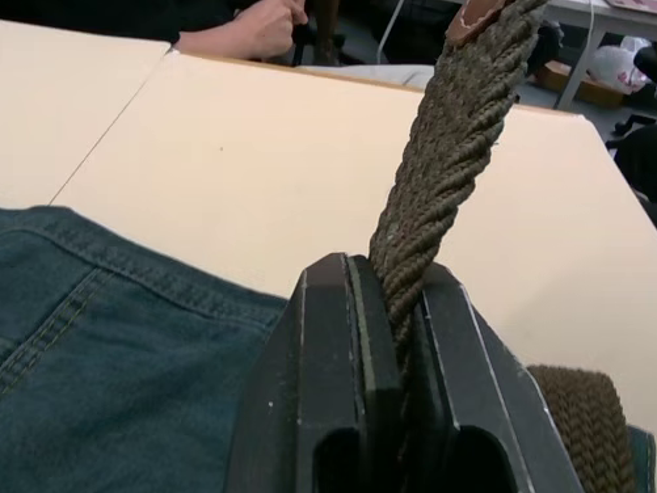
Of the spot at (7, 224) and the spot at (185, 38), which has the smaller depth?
It looks like the spot at (7, 224) is nearer.
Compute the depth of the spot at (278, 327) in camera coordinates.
7.0 centimeters or so.
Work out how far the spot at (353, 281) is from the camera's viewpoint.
The camera is 7.6 centimeters from the spot at (353, 281).
